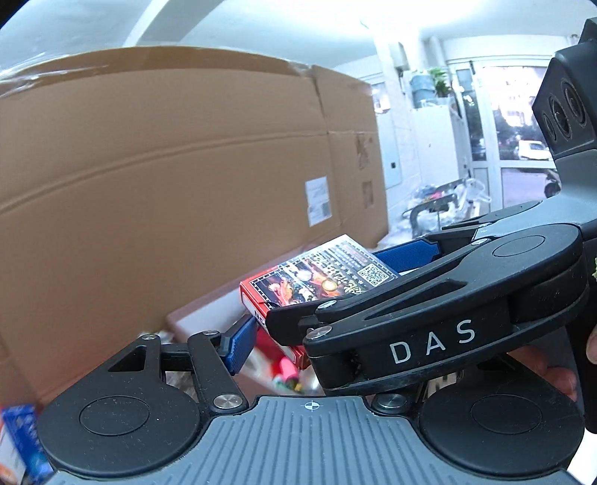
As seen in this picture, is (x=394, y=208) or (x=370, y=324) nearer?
(x=370, y=324)

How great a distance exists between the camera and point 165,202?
320 millimetres

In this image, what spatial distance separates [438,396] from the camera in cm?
5.9

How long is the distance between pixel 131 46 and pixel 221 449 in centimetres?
43.2

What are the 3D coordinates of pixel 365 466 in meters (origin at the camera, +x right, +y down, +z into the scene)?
(0.010, 0.040, 0.040)

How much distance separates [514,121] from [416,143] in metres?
1.39

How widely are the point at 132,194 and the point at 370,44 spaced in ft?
8.35

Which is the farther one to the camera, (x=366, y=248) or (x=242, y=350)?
(x=366, y=248)

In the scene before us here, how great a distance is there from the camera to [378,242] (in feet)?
2.73

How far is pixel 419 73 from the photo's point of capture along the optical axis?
117.3 cm

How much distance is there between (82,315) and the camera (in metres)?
0.24

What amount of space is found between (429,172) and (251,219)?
1.10 metres

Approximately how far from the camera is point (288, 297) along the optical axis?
14.6 centimetres

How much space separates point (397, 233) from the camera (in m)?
0.86

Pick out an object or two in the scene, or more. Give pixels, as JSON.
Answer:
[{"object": "blue box", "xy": [22, 440]}]

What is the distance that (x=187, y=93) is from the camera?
318 mm

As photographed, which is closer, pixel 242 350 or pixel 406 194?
pixel 242 350

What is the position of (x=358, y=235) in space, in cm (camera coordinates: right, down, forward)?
(12.7, -4.8, 72.4)
